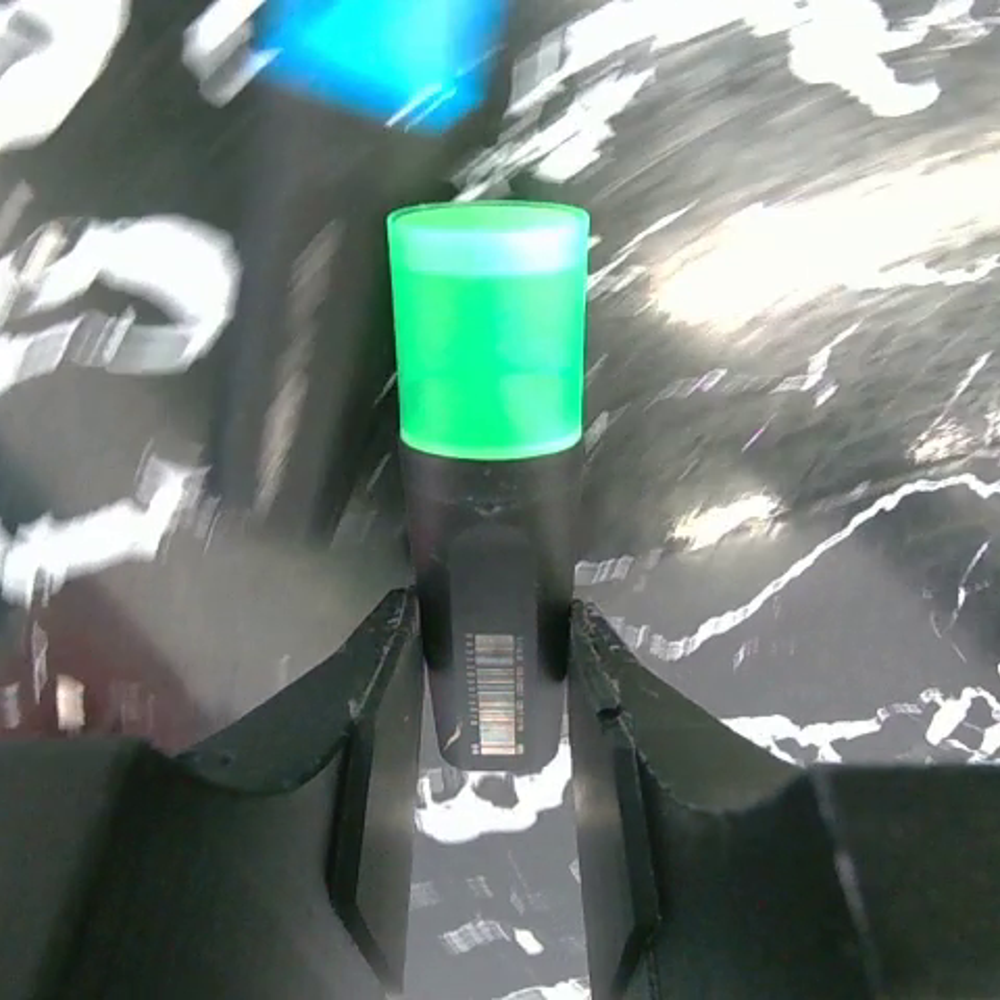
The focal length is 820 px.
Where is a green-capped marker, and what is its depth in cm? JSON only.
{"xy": [488, 271], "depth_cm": 10.1}
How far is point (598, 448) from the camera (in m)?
0.147
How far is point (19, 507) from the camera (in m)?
0.149
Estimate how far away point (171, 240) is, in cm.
12.6
